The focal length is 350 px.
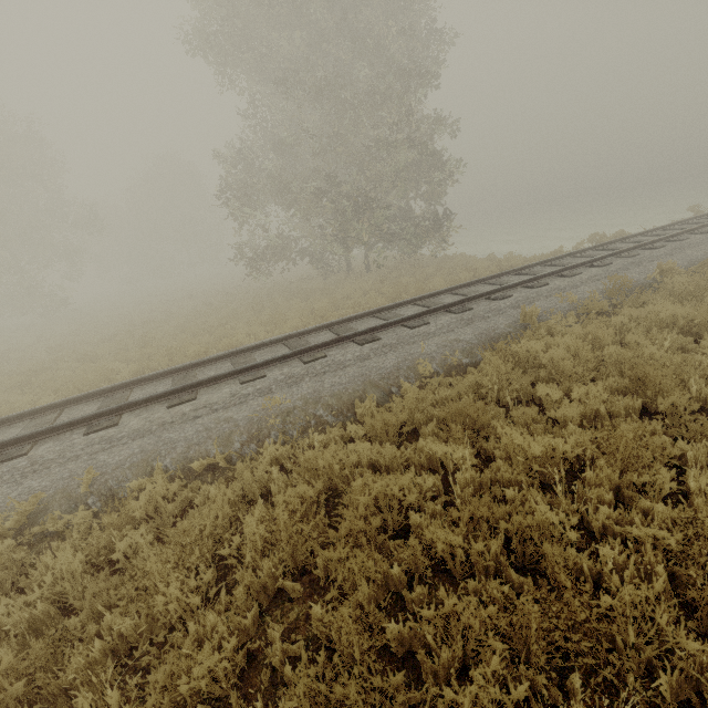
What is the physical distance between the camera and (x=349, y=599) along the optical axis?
126 inches

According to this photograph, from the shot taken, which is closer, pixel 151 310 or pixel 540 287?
pixel 540 287

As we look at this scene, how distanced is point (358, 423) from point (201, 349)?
21.5 feet

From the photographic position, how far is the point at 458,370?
23.4ft

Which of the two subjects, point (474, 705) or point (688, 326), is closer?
point (474, 705)

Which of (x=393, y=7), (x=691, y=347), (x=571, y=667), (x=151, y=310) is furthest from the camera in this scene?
(x=151, y=310)

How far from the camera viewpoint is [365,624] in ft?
9.44

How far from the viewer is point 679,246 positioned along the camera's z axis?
11.9 metres

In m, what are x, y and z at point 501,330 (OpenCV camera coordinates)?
(3.34, -0.54, 8.02)

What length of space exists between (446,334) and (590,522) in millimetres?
5199

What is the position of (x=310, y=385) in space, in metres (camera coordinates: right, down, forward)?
(-0.86, 0.62, 6.98)

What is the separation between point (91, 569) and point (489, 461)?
523cm

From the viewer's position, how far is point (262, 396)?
6.90 meters

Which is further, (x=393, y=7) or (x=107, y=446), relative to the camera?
(x=393, y=7)

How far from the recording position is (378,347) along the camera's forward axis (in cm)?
799

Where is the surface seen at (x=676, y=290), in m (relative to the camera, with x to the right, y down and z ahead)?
(7.62, -1.50, 8.37)

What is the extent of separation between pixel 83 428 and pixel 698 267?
15.6 m

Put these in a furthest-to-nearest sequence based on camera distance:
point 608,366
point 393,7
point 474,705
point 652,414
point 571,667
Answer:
point 393,7 → point 608,366 → point 652,414 → point 571,667 → point 474,705

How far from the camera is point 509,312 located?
29.5 ft

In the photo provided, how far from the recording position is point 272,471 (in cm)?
499

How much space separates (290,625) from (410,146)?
52.2 ft

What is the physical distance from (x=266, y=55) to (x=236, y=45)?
167 cm
